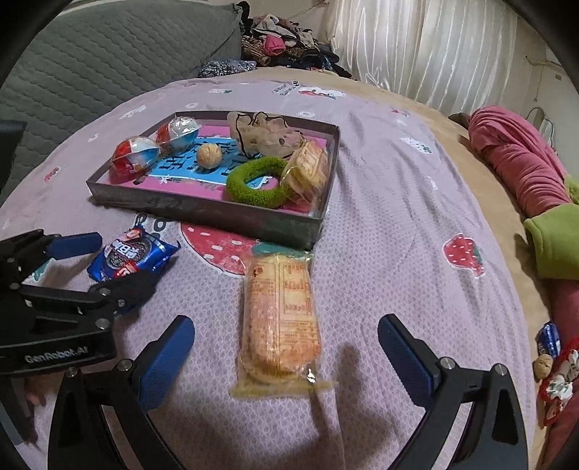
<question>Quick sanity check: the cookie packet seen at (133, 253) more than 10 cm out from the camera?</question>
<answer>yep</answer>
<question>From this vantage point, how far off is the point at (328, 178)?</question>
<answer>About 21.3 cm.</answer>
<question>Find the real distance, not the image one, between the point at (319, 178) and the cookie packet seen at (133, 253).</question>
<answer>My estimate is 17.4 cm.</answer>
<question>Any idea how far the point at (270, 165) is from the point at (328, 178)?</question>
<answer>roughly 6.9 cm</answer>
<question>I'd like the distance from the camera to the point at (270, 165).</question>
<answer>23.6 cm from the camera.</answer>
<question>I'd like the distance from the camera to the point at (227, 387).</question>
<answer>I'd estimate 10.8 cm.</answer>
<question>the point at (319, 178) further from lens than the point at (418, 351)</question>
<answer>yep</answer>
